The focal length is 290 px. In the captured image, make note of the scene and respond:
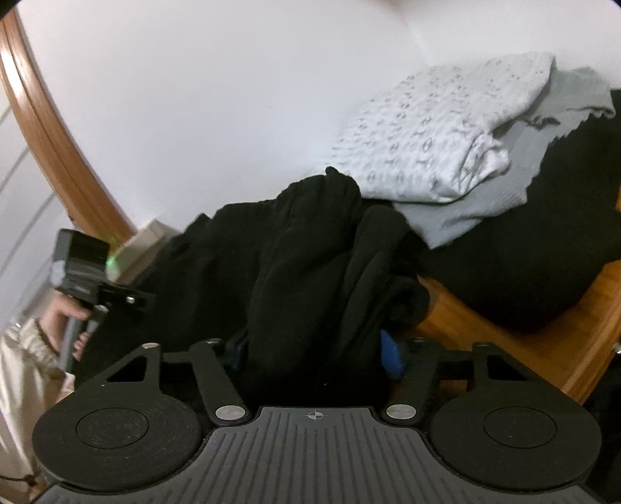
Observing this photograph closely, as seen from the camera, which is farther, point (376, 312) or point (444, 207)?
point (444, 207)

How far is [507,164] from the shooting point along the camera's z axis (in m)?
0.169

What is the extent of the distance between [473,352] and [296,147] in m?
0.439

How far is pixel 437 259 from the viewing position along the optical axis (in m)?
0.172

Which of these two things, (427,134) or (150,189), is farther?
(150,189)

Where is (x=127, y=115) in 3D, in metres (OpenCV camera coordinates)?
(-0.294, -0.228, 0.349)

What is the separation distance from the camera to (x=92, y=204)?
35.9cm

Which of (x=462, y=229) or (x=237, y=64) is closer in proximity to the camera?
(x=462, y=229)

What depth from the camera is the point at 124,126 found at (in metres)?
0.354

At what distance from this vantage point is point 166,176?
1.317 ft

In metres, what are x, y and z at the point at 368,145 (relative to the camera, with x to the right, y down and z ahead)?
(0.055, -0.119, 0.285)

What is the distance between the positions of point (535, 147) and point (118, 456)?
0.273 meters

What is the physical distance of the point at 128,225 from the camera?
0.393 metres

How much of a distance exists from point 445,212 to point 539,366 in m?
0.119

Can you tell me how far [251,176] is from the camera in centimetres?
44.7

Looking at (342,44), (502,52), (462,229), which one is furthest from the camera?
(342,44)

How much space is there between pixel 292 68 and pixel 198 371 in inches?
19.14

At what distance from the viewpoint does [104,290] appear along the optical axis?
211 mm

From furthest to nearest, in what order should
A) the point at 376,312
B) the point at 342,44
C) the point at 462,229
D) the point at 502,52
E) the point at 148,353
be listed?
the point at 342,44 → the point at 502,52 → the point at 462,229 → the point at 376,312 → the point at 148,353

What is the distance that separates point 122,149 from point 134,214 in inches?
4.22

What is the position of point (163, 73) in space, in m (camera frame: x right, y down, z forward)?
(-0.239, -0.295, 0.348)

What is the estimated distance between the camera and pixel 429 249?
18.2cm

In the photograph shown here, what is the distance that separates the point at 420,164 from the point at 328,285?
0.140 meters
